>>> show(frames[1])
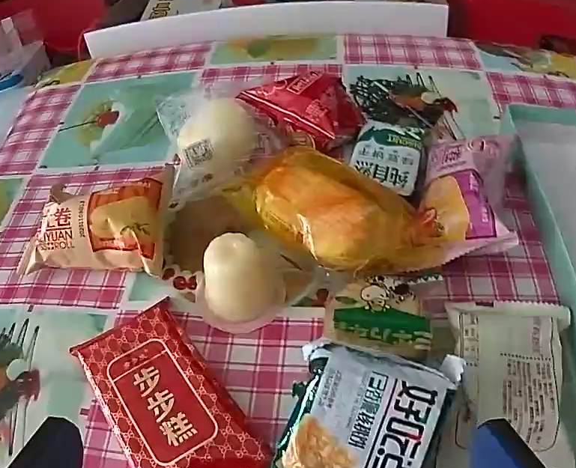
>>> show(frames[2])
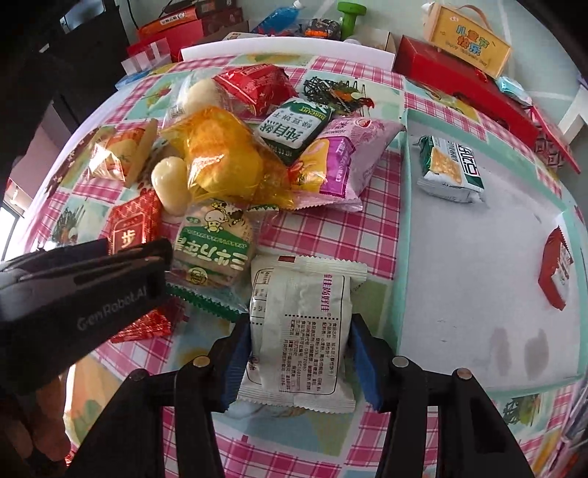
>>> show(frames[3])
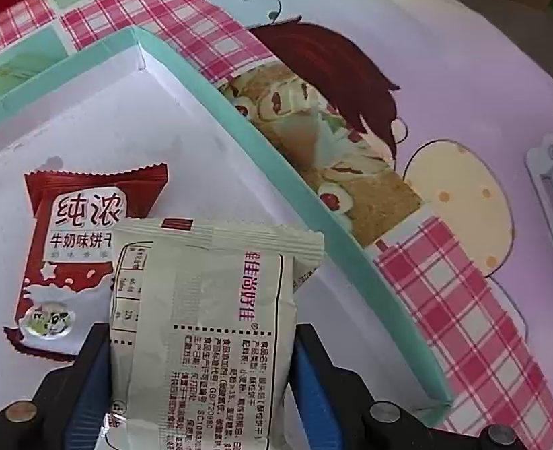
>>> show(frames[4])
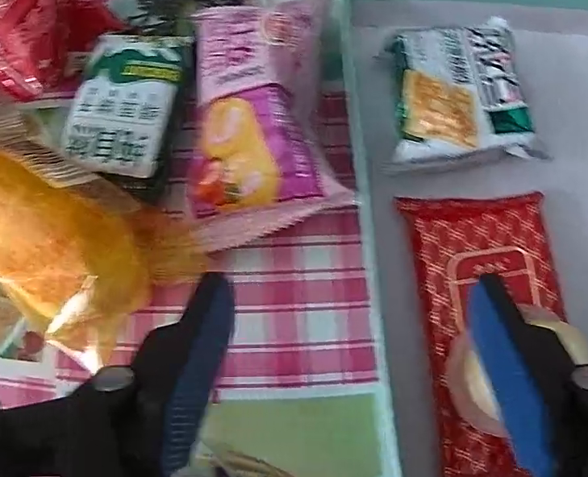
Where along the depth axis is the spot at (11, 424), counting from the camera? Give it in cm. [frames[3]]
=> It's about 6.2cm away.
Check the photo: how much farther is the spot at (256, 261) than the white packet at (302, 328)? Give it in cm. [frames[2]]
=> Approximately 2.1cm.
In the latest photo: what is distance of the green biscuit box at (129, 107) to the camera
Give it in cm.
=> The camera is 17.6cm from the green biscuit box at (129, 107).
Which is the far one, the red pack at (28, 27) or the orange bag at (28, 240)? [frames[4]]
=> The red pack sits farther back.
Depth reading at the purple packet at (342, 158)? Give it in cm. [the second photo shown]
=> Somewhere near 11.7cm.
